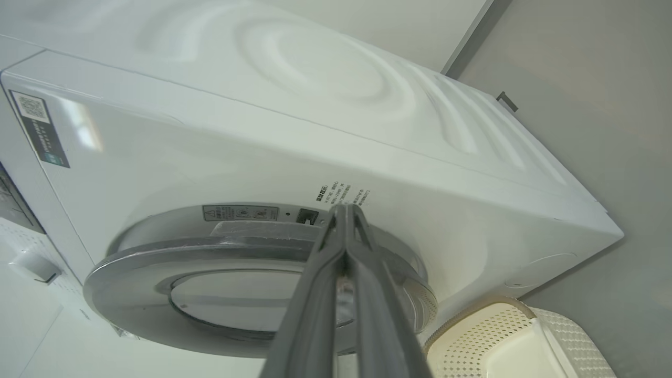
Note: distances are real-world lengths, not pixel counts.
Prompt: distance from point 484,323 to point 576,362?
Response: About 136 millimeters

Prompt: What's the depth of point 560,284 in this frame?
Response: About 425 millimeters

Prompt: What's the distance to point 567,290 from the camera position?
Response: About 417 millimeters

